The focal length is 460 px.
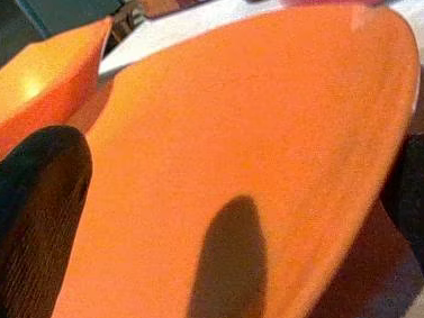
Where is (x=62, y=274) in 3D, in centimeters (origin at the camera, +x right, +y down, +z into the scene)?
(-2.8, 2.2, 8.7)

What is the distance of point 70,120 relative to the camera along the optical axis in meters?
0.273

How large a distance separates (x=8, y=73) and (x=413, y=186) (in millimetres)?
371

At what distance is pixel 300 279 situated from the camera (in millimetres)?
79

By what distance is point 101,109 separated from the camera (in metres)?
0.270

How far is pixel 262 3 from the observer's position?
36.5 centimetres

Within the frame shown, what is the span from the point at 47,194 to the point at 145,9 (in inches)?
18.40

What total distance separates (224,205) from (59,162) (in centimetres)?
6.7

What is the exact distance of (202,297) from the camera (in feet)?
0.388

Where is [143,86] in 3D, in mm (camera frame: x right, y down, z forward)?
(-39, -42, 255)

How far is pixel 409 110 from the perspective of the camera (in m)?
0.096

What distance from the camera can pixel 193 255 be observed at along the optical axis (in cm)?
13.1

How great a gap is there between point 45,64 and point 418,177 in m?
0.347

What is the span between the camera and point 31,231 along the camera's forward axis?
2.78 inches

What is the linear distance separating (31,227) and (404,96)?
0.261 feet

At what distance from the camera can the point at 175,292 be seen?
0.124 meters

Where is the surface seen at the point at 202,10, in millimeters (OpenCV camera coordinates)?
(-9, -150, 446)
